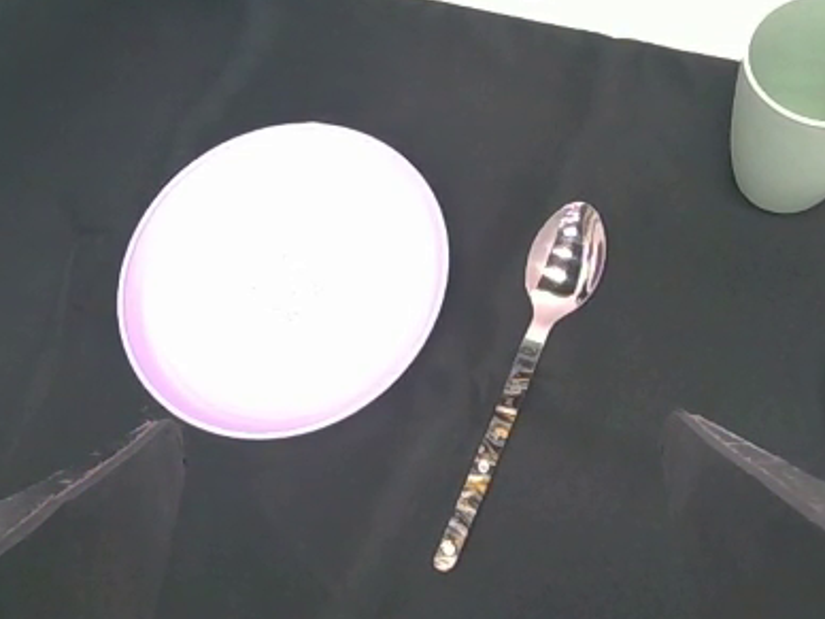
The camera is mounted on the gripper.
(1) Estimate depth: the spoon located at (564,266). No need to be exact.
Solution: Around 45 cm.
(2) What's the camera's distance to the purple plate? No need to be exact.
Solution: Around 50 cm.
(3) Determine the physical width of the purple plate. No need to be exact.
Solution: Around 20 cm.
